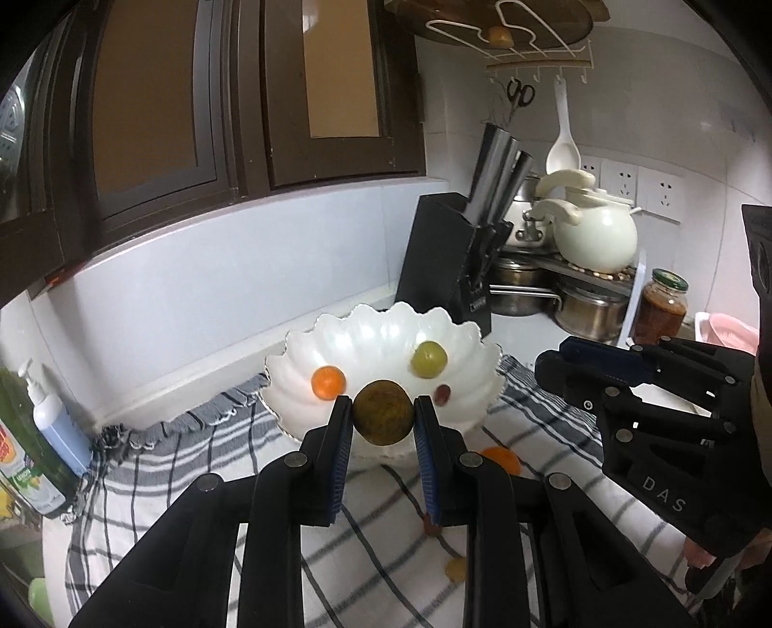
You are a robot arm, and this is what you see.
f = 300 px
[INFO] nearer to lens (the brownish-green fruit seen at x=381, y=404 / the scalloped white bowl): The brownish-green fruit
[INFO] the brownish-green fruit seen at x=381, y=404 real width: 24 millimeters
